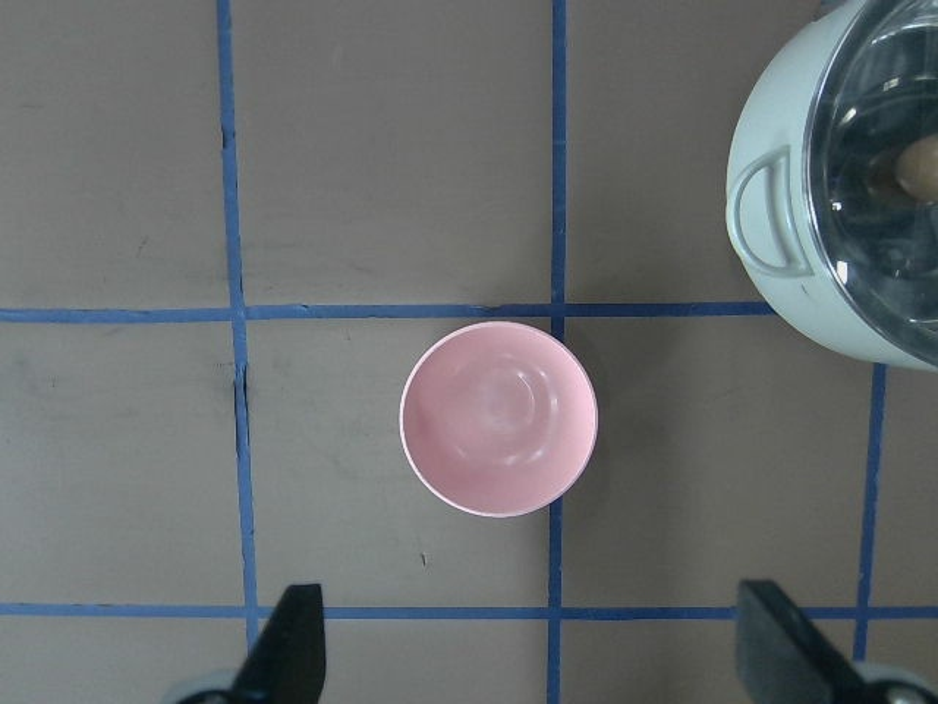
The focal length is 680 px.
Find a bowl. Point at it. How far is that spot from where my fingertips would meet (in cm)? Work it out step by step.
Where the fingertips would meet: pixel (525, 597), depth ≈ 16.0 cm
Bowl: pixel (500, 417), depth ≈ 50.7 cm
Forward = object depth - fingertip depth = 50.7 - 16.0 = 34.7 cm
Right of the fingertips ≈ 0.7 cm
Down from the fingertips ≈ -0.9 cm
Total distance = sqrt(forward^2 + right^2 + down^2) = sqrt(34.7^2 + 0.7^2 + (-0.9)^2) = 34.7 cm
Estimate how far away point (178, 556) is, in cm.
53.6
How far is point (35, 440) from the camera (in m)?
0.528
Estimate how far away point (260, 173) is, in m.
0.499
